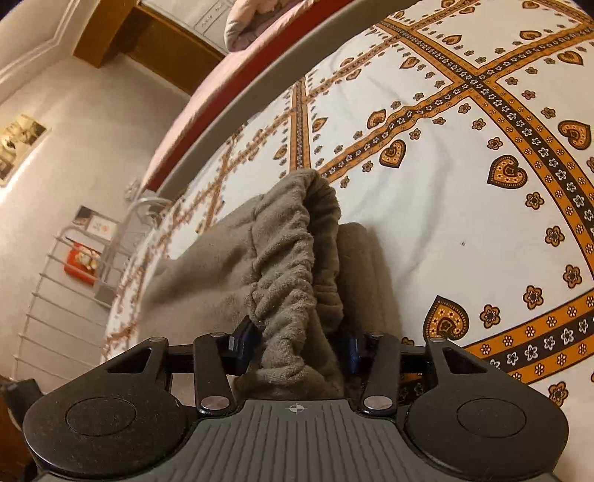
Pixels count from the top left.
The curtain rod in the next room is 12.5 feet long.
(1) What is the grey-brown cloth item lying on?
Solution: It is lying on a white sheet patterned with hearts and flowers.
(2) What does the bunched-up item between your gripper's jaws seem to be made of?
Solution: It seems to be made of a soft, fleecy fabric.
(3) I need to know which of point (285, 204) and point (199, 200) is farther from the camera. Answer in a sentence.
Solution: I think point (199, 200).
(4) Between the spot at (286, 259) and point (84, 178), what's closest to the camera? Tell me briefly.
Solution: The spot at (286, 259), I think.
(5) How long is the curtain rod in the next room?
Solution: The curtain rod in the next room is 12.5 feet long.
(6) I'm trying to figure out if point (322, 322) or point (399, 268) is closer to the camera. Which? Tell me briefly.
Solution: Point (322, 322).
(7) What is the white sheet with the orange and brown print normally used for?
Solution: It is normally used for covering a bed.
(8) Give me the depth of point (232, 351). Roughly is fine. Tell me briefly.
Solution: Somewhere near 9 centimetres.
